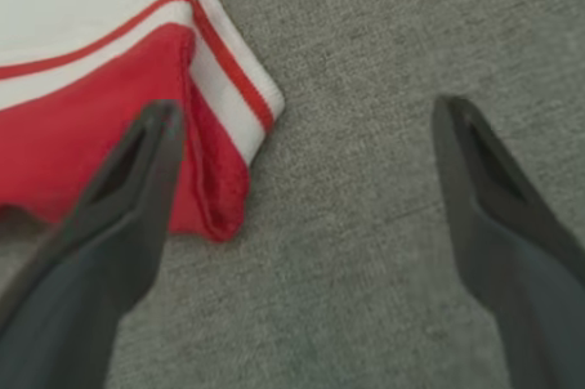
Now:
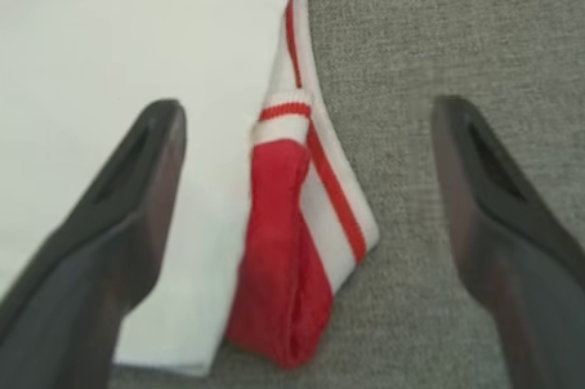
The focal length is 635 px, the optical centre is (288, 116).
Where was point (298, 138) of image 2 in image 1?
[182, 20]
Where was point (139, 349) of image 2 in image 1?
hidden
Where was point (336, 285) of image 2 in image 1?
[250, 155]
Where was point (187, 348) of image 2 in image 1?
hidden
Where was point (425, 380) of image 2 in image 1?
[355, 212]
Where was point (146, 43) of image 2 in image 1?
out of view
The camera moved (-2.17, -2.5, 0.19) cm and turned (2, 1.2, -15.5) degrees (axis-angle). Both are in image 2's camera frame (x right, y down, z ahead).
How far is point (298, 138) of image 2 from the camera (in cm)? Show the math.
Same point in image 1: (182, 20)
Lens distortion: small
With the camera's turn undone = (182, 20) rotated by (-2, -1.2, 15.5) degrees = (196, 16)
Parallax in y = 16 - 138 = -122 px
Pixels from centre = 16 - 116 = -100 px
Depth = (focal length * move down - pixels from centre * move ahead) / parallax = (635 * (-2.5) - (-100) * 0.19) / (-122) = (-1587.5 - (-19)) / (-122) = -1568.5 / (-122) = 12.9 cm
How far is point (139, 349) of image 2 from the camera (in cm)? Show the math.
Same point in image 1: hidden, so can't triangulate
Depth by eye ~ 12.9 cm
